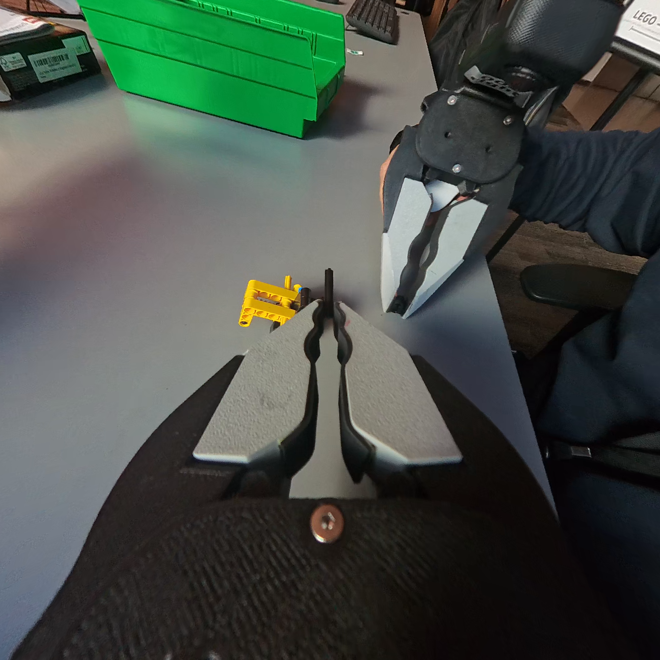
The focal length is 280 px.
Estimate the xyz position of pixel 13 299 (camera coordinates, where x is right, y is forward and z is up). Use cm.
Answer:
(-22.3, 19.5, 2.1)

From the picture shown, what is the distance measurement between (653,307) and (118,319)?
1.413 ft

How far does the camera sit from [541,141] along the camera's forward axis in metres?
0.309

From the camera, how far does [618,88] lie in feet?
10.736

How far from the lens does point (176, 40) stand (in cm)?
32.5

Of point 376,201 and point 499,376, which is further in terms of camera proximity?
point 376,201

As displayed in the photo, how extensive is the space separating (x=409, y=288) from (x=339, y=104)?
0.426 m

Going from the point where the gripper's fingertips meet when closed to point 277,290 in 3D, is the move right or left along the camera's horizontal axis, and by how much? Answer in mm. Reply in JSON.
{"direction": "left", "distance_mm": 36}

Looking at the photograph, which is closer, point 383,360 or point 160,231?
point 383,360

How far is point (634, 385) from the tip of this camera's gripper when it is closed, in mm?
278

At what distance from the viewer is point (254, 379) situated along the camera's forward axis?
8.6 centimetres

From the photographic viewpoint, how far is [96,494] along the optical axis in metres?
0.144

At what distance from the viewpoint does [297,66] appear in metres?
0.320

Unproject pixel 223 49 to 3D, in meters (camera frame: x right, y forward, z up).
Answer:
(-0.124, 0.322, 0.326)

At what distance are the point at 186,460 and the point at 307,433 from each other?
2.9cm

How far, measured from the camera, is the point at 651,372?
224 millimetres

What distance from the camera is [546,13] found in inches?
4.30

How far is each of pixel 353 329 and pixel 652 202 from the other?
0.395m

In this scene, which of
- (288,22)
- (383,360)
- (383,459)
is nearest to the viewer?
(383,459)

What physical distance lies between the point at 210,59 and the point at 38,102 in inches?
8.60

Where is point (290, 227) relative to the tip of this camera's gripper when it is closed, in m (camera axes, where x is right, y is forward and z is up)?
(-0.040, 0.131, 0.090)

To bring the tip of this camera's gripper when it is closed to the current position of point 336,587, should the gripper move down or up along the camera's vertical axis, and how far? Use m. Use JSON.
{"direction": "down", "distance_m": 0.055}

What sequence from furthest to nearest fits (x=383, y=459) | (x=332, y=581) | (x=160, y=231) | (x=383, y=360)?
1. (x=160, y=231)
2. (x=383, y=360)
3. (x=383, y=459)
4. (x=332, y=581)

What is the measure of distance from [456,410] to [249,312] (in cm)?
14.2

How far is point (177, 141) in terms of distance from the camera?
1.112 ft

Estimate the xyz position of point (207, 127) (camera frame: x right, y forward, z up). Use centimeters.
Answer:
(-16.4, 37.1, 27.2)

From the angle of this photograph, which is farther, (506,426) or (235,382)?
(506,426)
